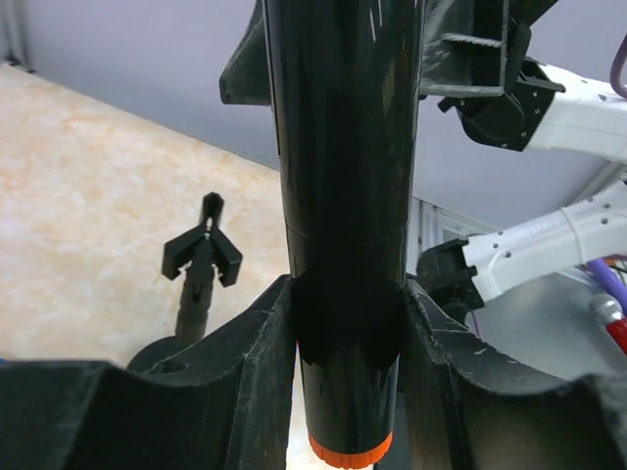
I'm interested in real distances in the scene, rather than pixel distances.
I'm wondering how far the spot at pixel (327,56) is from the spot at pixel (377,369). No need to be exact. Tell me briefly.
They're about 9 cm apart.
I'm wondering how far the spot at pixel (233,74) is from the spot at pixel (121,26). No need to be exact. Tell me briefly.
They're about 64 cm apart.
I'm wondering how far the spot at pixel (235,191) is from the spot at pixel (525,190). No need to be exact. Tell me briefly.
They're about 52 cm apart.
